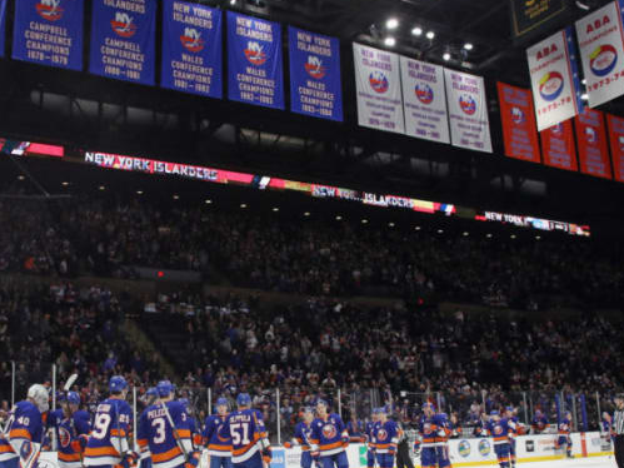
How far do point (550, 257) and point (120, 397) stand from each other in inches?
1367

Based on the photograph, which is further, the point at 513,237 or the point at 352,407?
the point at 513,237

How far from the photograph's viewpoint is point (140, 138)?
27.3 meters

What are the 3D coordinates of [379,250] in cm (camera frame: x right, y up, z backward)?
(311, -78, -3508)

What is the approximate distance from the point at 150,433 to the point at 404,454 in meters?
9.78

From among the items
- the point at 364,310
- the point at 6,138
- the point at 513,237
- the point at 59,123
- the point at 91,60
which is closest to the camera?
the point at 91,60

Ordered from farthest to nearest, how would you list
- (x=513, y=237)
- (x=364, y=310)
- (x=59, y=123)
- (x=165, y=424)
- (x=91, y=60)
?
(x=513, y=237) → (x=364, y=310) → (x=59, y=123) → (x=91, y=60) → (x=165, y=424)

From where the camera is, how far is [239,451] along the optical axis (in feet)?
35.8

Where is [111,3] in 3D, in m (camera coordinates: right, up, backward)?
(-4.98, 5.75, -18.47)

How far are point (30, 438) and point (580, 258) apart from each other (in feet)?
121

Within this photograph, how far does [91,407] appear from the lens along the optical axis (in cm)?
1611

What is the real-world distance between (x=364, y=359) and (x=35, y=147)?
13633 millimetres

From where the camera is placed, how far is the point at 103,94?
81.2ft

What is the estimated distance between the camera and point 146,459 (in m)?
10.6

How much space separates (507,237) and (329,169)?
1237 cm

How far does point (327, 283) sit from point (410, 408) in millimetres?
10229

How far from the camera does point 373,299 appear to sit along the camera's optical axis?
3295 cm

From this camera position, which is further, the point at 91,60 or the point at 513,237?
the point at 513,237

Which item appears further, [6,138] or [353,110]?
[353,110]

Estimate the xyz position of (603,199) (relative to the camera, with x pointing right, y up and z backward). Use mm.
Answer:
(14458, 1715, -38318)

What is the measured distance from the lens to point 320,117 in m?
20.6

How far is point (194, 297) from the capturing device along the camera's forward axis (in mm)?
26864

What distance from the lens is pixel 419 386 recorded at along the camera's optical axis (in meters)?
27.5
